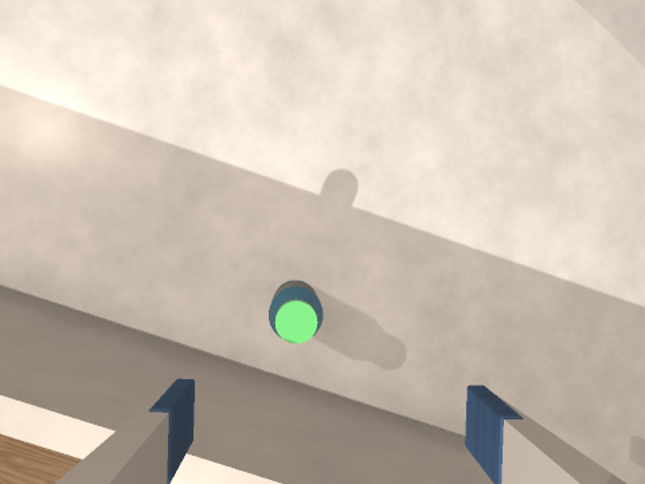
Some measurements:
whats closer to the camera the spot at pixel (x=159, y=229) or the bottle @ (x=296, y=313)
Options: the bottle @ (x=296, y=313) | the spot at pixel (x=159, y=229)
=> the bottle @ (x=296, y=313)
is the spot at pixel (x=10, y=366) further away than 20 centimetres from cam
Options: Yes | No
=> Yes
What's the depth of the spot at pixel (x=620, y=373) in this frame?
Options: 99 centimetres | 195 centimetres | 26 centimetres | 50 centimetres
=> 50 centimetres
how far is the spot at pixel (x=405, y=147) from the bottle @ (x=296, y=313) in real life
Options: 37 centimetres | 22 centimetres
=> 22 centimetres
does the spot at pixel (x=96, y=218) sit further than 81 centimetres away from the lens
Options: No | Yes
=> No
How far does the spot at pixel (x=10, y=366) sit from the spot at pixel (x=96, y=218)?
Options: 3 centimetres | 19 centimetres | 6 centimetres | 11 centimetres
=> 19 centimetres
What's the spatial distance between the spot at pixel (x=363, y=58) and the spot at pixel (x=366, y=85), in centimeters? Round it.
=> 3 centimetres
